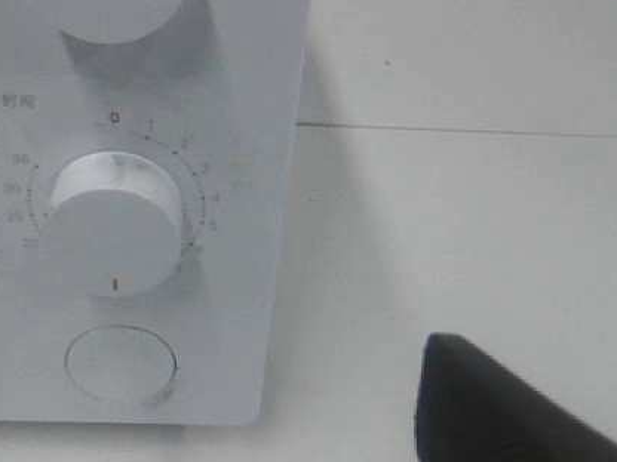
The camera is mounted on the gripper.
Edge to edge, the round door button at x=119, y=363 spans 3.5cm.
The z-distance from the camera to the timer knob at x=113, y=221 is 18.8cm.
